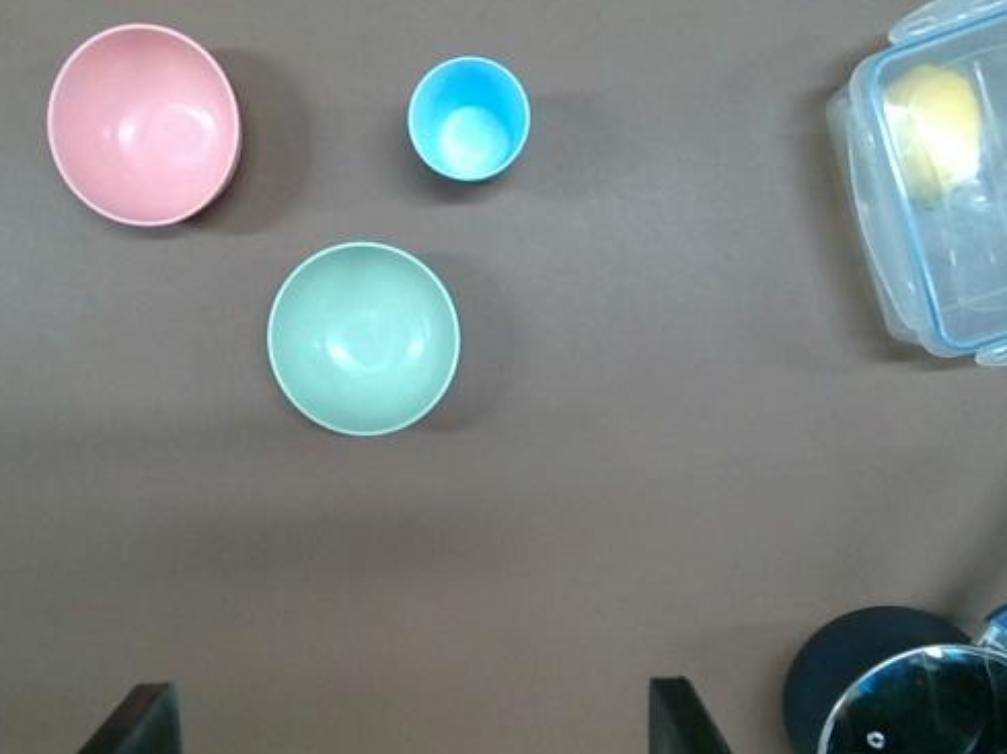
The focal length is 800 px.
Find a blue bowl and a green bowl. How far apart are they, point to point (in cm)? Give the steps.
Blue bowl: at (467, 107), depth ≈ 57.4 cm
Green bowl: at (362, 323), depth ≈ 60.3 cm
Offset across the image ≈ 17.3 cm
Depth offset = 60.3 - 57.4 = 2.9 cm
Distance = √(offset across the image² + depth offset²) = √(17.3² + 2.9²) = 17.5 cm
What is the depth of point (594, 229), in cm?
59.2
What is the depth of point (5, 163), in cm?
61.0
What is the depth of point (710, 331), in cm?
59.6
